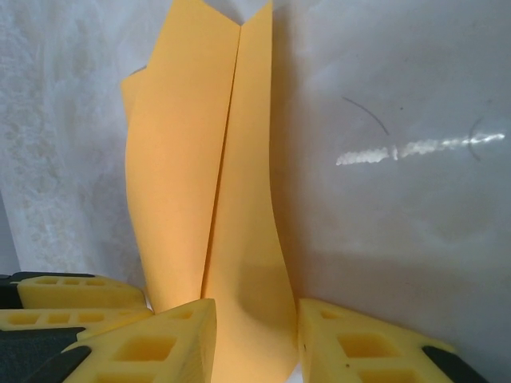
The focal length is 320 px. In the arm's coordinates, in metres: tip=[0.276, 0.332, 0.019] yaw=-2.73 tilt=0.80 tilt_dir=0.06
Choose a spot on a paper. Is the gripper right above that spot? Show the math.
Paper: pixel (212, 183)
Going straight down, the gripper lands at: (260, 311)
Gap right in the image ≈ -0.018 m
Gap up in the image ≈ 0.037 m
Image right, in the arm's axes = (cos(yaw), sin(yaw)) = (cos(-2.73), sin(-2.73)) = (-0.916, -0.400)
Image up, in the arm's axes = (-sin(yaw), cos(yaw)) = (0.400, -0.916)
Move = gap right · image right + gap up · image up = -0.018 · (-0.916, -0.400) + 0.037 · (0.400, -0.916) = (0.031, -0.027) m
New position = tip + move = (0.276, 0.332) + (0.031, -0.027) = (0.307, 0.305) m
Distance to move = √(0.031² + (-0.027)²) = 0.041 m
Lined up (within 0.02 m)? 0.041 ≥ 0.02, so no
